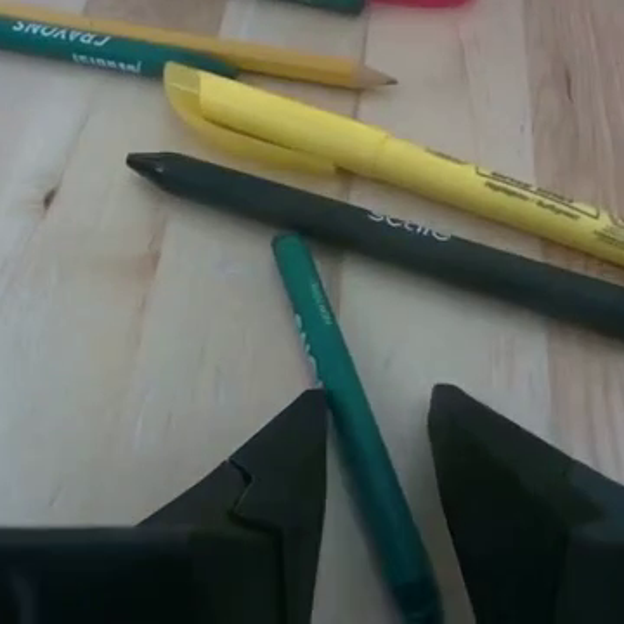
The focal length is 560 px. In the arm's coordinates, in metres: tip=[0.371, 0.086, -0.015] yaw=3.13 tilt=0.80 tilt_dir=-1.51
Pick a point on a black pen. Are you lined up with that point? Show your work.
Black pen: at (467, 269)
Spot straight below the gripper: (381, 411)
Gap right in the image ≈ 0.019 m
Gap up in the image ≈ 0.029 m
Image right, in the arm's axes = (cos(yaw), sin(yaw)) = (cos(3.13), sin(3.13)) = (-1.000, 0.012)
Image up, in the arm's axes = (-sin(yaw), cos(yaw)) = (-0.012, -1.000)
Move = gap right × image right + gap up × image up = 0.019 × (-1.000, 0.012) + 0.029 × (-0.012, -1.000) = (-0.019, -0.029) m
Target = tip + move = (0.371, 0.086) + (-0.019, -0.029) = (0.352, 0.057) m
Distance to move = √((-0.019)² + (-0.029)²) = 0.035 m
Lined up (within 0.02 m)? 0.035 ≥ 0.02, so no
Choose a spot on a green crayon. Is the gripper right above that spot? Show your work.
Green crayon: at (318, 330)
Spot straight below the gripper: (381, 411)
Gap right in the image ≈ -0.013 m
Gap up in the image ≈ 0.017 m
Image right, in the arm's axes = (cos(yaw), sin(yaw)) = (cos(3.13), sin(3.13)) = (-1.000, 0.012)
Image up, in the arm's axes = (-sin(yaw), cos(yaw)) = (-0.012, -1.000)
Move = gap right × image right + gap up × image up = -0.013 × (-1.000, 0.012) + 0.017 × (-0.012, -1.000) = (0.013, -0.017) m
Target = tip + move = (0.371, 0.086) + (0.013, -0.017) = (0.384, 0.069) m
Distance to move = √(0.013² + (-0.017)²) = 0.021 m
Lined up (within 0.02 m)? 0.021 ≥ 0.02, so no
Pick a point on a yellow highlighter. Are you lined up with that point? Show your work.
Yellow highlighter: at (467, 174)
Spot straight below the gripper: (381, 411)
Gap right in the image ≈ 0.020 m
Gap up in the image ≈ 0.051 m
Image right, in the arm's axes = (cos(yaw), sin(yaw)) = (cos(3.13), sin(3.13)) = (-1.000, 0.012)
Image up, in the arm's axes = (-sin(yaw), cos(yaw)) = (-0.012, -1.000)
Move = gap right × image right + gap up × image up = 0.020 × (-1.000, 0.012) + 0.051 × (-0.012, -1.000) = (-0.021, -0.051) m
Target = tip + move = (0.371, 0.086) + (-0.021, -0.051) = (0.350, 0.035) m
Distance to move = √((-0.021)² + (-0.051)²) = 0.055 m
Lined up (within 0.02 m)? 0.055 ≥ 0.02, so no
